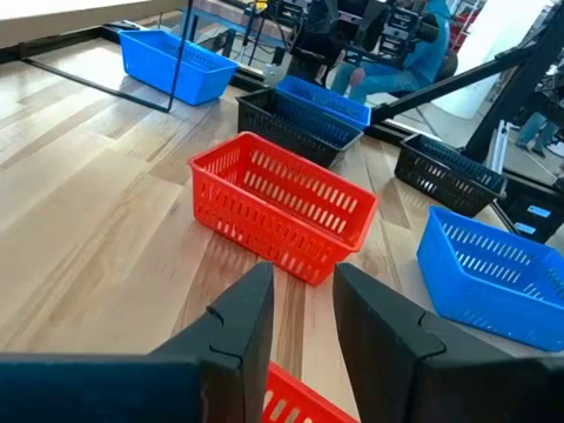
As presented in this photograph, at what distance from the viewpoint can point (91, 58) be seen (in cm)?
58.4

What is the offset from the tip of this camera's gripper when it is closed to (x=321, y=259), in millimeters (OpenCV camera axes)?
(23, 18, 195)

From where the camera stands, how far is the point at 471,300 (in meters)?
0.33

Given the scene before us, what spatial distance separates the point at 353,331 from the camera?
0.09m

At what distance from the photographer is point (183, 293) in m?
0.27

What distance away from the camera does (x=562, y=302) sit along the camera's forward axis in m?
0.38

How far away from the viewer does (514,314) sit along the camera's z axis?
33.4cm

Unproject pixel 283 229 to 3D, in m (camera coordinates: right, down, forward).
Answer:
(0.001, 0.015, 0.305)

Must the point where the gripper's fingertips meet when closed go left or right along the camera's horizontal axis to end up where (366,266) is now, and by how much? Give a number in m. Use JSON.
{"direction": "right", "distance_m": 0.075}

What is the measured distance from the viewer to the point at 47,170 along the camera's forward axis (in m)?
0.33

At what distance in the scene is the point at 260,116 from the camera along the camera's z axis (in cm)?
48.7

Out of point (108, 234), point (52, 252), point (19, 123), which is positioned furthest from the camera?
point (19, 123)

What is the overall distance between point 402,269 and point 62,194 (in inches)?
12.92

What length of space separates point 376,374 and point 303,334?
21.2cm

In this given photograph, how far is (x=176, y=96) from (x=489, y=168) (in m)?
0.50

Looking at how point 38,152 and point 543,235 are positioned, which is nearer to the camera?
point 38,152

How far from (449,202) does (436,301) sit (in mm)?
266

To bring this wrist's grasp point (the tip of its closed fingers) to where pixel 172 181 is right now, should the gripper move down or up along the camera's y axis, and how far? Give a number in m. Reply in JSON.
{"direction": "up", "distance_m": 0.050}

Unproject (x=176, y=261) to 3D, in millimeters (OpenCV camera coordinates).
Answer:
(-83, 39, 297)

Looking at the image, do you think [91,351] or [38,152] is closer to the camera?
[91,351]

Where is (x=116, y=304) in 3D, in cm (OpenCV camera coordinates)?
(-10.8, 6.1, 24.5)

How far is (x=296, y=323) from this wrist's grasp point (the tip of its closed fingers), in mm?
188

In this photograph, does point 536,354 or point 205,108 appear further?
point 205,108

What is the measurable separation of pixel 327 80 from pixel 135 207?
1.582 ft

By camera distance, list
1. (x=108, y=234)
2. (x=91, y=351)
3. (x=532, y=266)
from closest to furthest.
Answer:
(x=91, y=351) < (x=108, y=234) < (x=532, y=266)

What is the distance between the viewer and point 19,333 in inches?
8.22

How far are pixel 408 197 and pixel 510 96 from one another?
318mm
